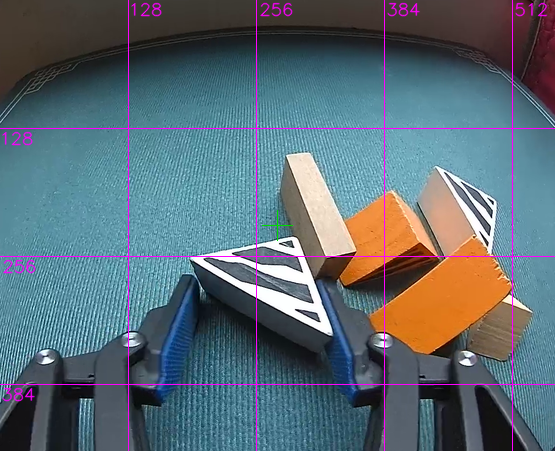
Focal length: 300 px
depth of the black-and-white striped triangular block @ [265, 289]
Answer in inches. Estimated at 3.9 inches.
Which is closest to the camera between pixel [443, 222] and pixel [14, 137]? That would be pixel [443, 222].
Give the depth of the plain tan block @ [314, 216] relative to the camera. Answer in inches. Around 4.8 inches.
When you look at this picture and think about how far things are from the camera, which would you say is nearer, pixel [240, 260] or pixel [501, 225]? Pixel [240, 260] is the nearer one.
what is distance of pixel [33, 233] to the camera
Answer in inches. Roughly 5.5 inches from the viewpoint.
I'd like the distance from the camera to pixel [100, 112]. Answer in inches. Close to 8.5 inches.
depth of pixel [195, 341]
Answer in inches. Roughly 4.6 inches.
